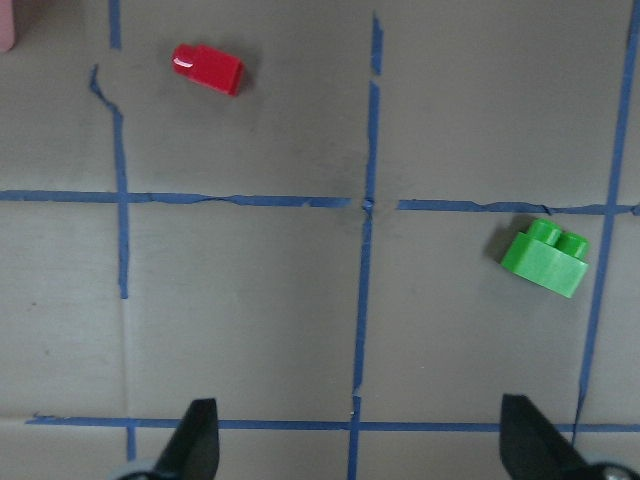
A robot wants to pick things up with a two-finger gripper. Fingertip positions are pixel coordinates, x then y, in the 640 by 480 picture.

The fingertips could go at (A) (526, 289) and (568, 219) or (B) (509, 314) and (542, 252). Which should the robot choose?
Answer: A

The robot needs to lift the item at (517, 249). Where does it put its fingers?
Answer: [[524, 283], [558, 219]]

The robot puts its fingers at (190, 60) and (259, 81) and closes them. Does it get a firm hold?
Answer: No

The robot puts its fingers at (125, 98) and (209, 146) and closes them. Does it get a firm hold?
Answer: No

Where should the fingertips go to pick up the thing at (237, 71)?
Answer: [[201, 98], [218, 40]]

